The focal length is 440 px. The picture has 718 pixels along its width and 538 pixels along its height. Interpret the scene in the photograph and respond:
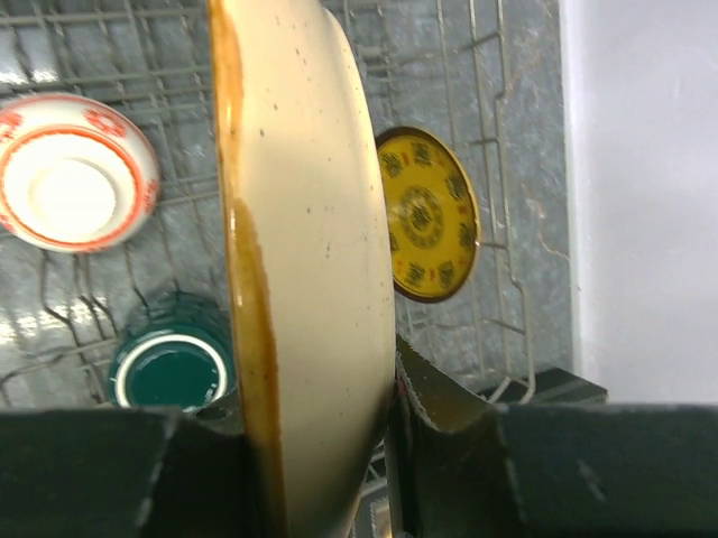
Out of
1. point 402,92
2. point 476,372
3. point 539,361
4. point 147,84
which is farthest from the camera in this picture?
point 539,361

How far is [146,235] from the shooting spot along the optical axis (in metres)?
0.36

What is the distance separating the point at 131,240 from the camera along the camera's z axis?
1.173ft

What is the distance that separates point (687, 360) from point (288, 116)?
590 mm

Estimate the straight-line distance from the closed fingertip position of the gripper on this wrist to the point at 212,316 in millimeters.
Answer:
232

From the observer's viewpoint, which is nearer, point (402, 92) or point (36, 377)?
point (36, 377)

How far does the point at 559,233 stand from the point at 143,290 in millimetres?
473

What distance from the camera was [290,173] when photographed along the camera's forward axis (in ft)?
0.20

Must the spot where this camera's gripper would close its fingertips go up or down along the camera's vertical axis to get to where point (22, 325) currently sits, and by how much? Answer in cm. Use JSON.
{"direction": "down", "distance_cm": 2.2}

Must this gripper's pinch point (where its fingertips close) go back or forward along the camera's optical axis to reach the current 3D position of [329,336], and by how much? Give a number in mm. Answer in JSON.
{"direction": "back", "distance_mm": 81}

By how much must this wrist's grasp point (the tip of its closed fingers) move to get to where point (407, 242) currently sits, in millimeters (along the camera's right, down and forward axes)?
(48, -46, 253)

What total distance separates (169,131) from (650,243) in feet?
1.69

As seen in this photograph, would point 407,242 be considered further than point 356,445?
Yes

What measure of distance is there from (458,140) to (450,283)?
0.19 meters

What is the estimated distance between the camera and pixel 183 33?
1.145 feet

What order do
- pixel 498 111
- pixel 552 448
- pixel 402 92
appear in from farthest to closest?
pixel 498 111, pixel 402 92, pixel 552 448

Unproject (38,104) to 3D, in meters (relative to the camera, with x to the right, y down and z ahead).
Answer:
(-0.201, -0.104, 0.274)

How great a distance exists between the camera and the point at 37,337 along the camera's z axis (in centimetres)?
34.2

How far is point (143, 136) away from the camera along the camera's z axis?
323 millimetres

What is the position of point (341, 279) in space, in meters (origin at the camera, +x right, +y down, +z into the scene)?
(-0.002, 0.002, 0.070)

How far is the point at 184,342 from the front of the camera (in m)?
0.29

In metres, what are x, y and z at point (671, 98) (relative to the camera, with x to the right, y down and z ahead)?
(0.319, -0.175, 0.440)

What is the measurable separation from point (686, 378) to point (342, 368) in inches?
22.89

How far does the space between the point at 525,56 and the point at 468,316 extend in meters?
0.30

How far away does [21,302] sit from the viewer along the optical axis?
33.4cm

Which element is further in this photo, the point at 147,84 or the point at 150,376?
the point at 147,84

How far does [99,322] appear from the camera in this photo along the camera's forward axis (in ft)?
1.17
